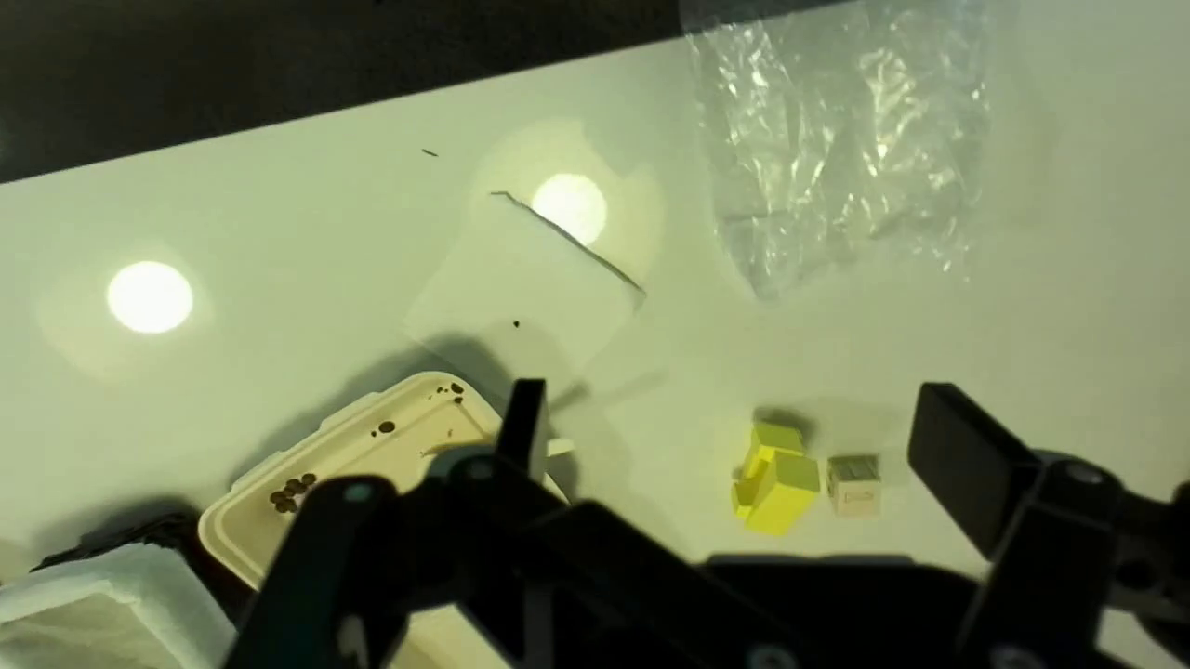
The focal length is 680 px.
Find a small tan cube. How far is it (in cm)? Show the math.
Position in the image: (856, 487)
Endpoints: (853, 454), (853, 516)
Size in pixels = 516 − 454 = 62 px
True size ≈ 4.4 cm
Distance = focal length × true size ÷ size in pixels = 680 × 4.4 ÷ 62 = 48.3 cm
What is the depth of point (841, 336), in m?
0.46
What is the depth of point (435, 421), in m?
0.50
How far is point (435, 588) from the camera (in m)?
0.12
